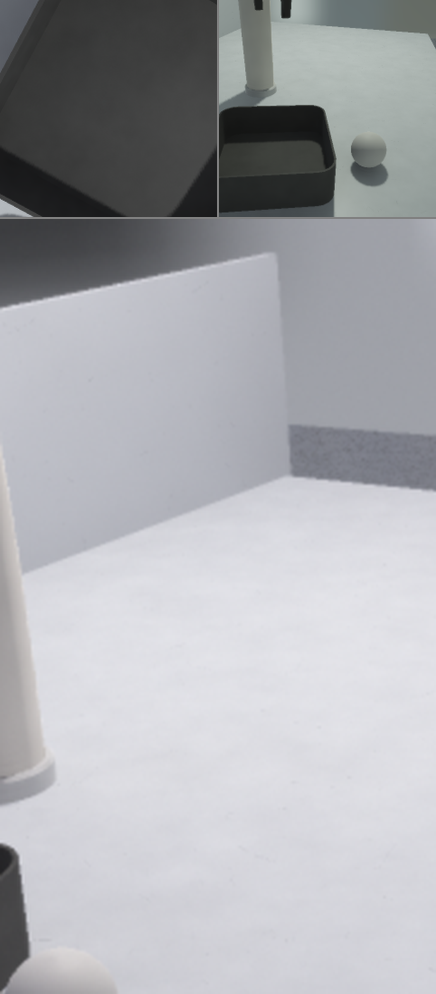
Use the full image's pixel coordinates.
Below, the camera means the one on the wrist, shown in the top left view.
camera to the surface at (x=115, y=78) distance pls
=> about 39.0 centimeters
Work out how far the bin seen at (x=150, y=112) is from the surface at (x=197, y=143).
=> about 5.0 centimeters
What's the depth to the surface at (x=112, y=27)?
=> about 38.2 centimeters
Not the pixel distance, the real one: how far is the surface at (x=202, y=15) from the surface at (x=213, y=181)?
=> about 14.4 centimeters
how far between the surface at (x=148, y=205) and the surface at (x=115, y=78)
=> about 11.8 centimeters
